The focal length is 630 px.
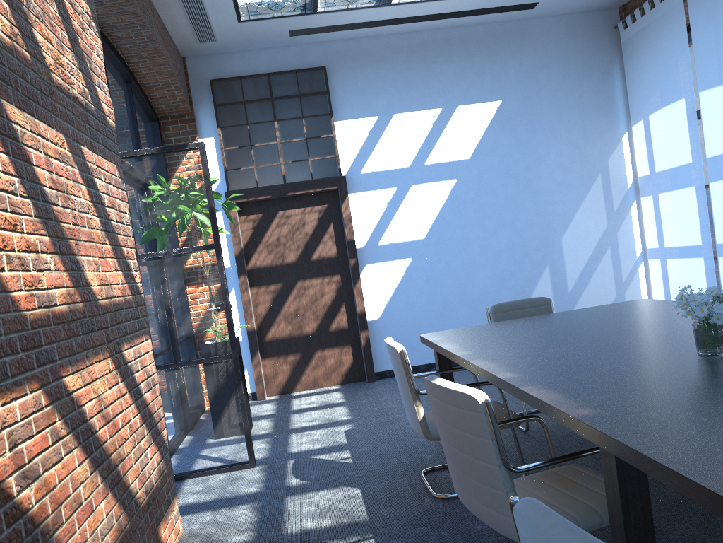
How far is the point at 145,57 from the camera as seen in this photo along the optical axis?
582 centimetres

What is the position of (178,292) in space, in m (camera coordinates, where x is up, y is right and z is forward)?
(0.03, -1.36, 4.66)

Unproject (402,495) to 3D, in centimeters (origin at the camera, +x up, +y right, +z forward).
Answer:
(-119, 24, 374)

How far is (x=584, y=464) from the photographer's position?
3.81 meters

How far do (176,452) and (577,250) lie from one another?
17.4 feet

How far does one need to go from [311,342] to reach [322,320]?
289 millimetres

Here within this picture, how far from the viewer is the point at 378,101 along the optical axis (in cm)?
735

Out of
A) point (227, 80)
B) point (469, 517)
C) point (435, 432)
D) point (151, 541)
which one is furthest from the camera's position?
point (227, 80)

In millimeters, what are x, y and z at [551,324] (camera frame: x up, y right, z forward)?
(-190, 1279, 4204)

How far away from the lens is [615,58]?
7.61 metres

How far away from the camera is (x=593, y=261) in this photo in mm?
7688

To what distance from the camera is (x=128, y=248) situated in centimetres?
344

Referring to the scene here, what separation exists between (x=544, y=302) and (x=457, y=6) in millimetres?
3651

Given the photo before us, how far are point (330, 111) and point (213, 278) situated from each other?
3.33 m

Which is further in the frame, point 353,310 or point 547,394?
point 353,310

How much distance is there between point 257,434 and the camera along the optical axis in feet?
18.8

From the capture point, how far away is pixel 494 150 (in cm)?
751

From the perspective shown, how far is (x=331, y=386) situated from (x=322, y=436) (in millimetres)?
2169

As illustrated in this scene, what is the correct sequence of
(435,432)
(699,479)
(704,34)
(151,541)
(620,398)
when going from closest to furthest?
(699,479) < (620,398) < (151,541) < (435,432) < (704,34)

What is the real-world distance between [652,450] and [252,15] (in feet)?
19.5

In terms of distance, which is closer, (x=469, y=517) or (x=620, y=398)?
(x=620, y=398)

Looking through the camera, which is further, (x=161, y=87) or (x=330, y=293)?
(x=330, y=293)

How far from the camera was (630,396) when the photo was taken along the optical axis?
2194mm
